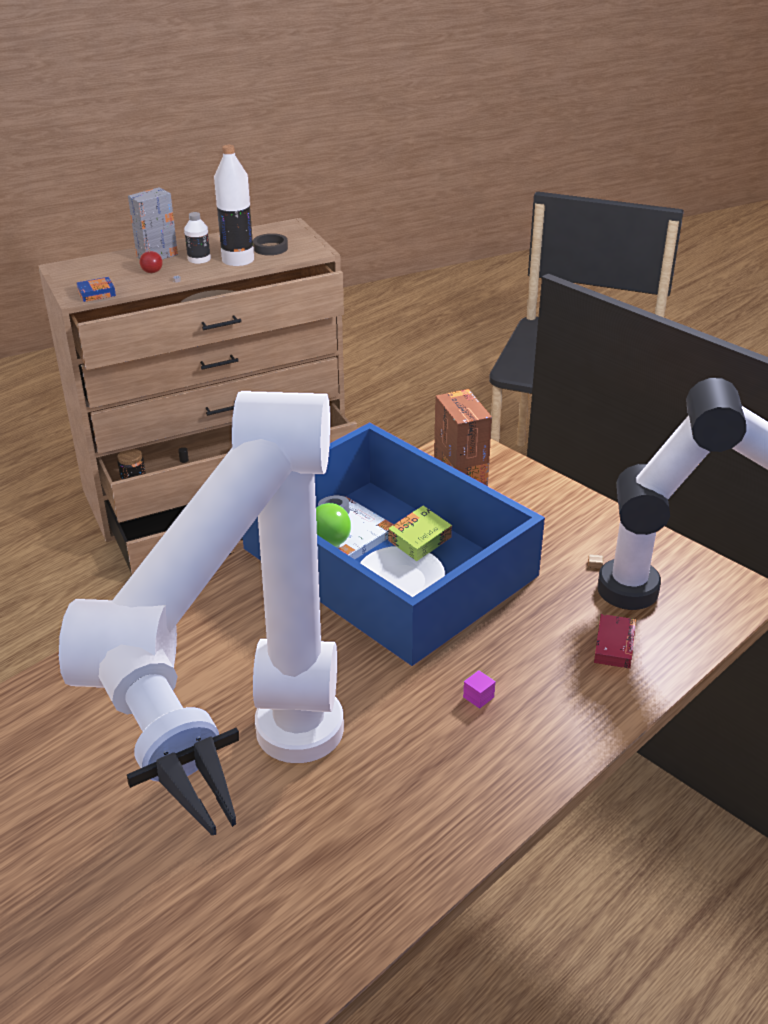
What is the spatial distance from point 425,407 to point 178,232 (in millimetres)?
1194

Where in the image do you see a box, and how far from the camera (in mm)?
(419, 533), 1864 mm

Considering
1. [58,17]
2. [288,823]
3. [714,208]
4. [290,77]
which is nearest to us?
[288,823]

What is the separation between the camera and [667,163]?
5.058 m

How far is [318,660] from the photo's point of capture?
1.480m

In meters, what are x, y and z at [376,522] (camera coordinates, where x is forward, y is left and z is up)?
(1.941, 0.013, -0.018)

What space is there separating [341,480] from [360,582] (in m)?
0.355

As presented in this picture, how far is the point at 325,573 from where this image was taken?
1755 mm

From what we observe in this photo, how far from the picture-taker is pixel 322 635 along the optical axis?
174.3 centimetres

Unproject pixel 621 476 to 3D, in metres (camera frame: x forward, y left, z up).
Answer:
(1.731, -0.365, 0.055)

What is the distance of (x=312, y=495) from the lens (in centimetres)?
135.0

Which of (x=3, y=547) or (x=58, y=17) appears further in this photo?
(x=58, y=17)

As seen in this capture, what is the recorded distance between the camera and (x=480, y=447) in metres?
1.967

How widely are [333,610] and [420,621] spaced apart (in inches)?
7.52

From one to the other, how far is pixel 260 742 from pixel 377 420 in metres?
2.381

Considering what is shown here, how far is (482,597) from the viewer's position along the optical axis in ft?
5.747

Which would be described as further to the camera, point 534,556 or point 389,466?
point 389,466

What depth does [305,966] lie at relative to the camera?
4.251 feet
